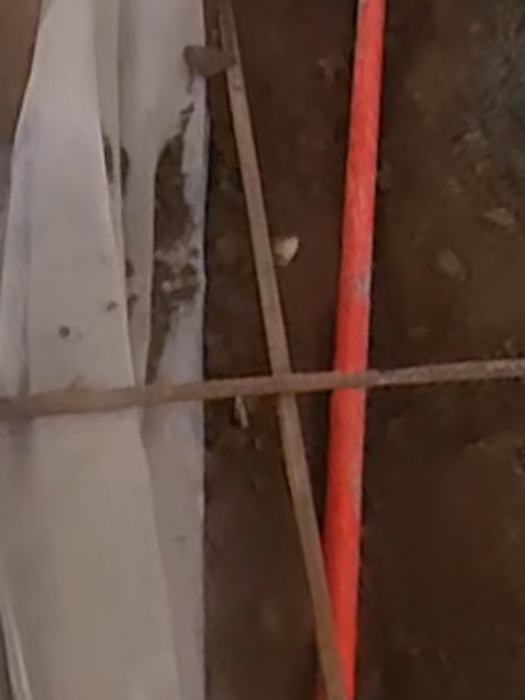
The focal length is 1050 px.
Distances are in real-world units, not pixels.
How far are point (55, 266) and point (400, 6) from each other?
17.61 inches

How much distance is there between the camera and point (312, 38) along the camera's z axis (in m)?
0.80

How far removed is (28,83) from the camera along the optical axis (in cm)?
68.2

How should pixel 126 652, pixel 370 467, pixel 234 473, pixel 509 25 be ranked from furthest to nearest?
pixel 509 25 → pixel 370 467 → pixel 234 473 → pixel 126 652

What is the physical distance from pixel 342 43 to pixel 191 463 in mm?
399

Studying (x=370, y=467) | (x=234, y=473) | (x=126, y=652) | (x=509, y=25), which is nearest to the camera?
(x=126, y=652)

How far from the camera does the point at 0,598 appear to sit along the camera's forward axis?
0.52 meters

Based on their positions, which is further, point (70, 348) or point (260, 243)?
point (260, 243)

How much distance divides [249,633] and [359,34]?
1.569ft

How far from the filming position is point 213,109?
717 mm

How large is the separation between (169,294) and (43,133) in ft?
0.43

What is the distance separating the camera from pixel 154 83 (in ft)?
2.28

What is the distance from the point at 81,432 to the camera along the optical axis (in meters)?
0.56

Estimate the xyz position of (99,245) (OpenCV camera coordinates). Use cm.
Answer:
(-9.3, -6.0, 59.7)

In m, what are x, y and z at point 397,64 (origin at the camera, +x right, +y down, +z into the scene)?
(0.109, -0.231, 0.836)

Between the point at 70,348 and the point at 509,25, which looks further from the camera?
the point at 509,25

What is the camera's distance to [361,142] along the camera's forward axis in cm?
74.8

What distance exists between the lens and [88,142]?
2.078ft

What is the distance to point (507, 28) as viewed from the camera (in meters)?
0.82

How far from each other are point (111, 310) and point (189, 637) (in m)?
0.19

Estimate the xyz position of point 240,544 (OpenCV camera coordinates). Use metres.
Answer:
(-0.012, 0.101, 0.560)

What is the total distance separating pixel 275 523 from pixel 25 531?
5.05 inches

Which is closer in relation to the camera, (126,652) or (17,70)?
(126,652)
